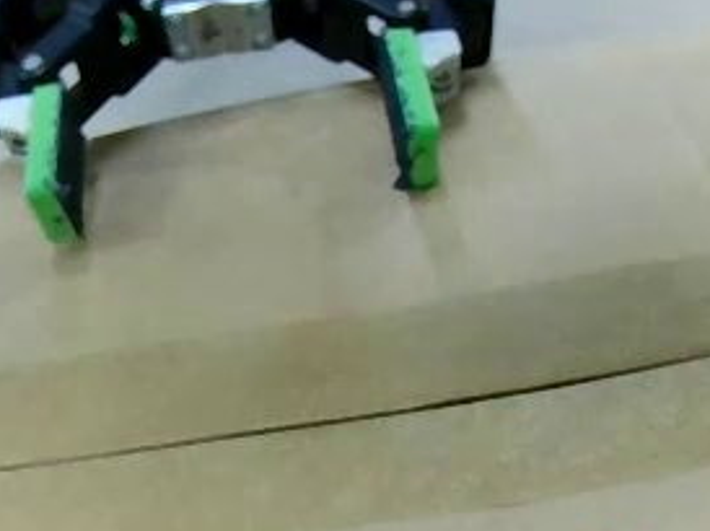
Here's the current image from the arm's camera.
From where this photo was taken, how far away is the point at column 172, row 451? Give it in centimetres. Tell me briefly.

Estimated at 17.7 centimetres.

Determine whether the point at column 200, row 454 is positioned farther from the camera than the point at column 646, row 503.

yep

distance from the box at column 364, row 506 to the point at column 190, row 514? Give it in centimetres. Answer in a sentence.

I'd say 3.2 centimetres.

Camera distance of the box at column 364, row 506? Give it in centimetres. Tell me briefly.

16.1 centimetres from the camera.

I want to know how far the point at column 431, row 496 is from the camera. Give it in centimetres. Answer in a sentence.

It's roughly 16.1 centimetres from the lens.

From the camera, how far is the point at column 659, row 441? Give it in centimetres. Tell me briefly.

Roughly 16.1 centimetres from the viewpoint.

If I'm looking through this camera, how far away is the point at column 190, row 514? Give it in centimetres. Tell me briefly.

Maybe 16.4 centimetres.

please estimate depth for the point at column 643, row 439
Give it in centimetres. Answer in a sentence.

I'd say 16.2 centimetres.

